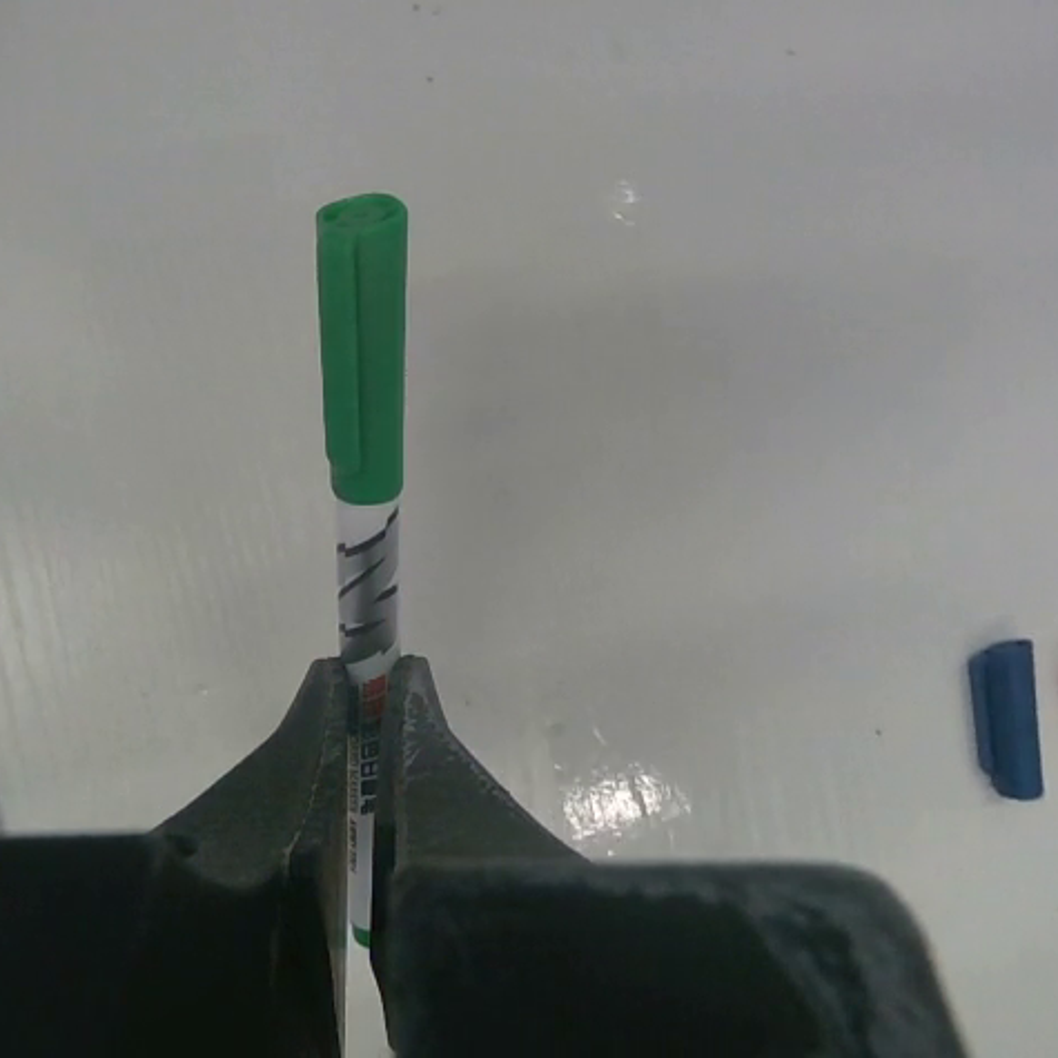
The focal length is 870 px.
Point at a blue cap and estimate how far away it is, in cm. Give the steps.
Position in the image: (1003, 669)
Opposite edges: (999, 643), (1011, 798)
Apparent size = sqrt((1011 - 999)**2 + (798 - 643)**2) = 155 px
True size ~ 4.1 cm
Depth = focal length * true size / apparent size = 870 * 4.1 / 155 = 23.0 cm
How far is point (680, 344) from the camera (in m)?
0.211
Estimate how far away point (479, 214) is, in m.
0.200
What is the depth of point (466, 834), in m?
0.077
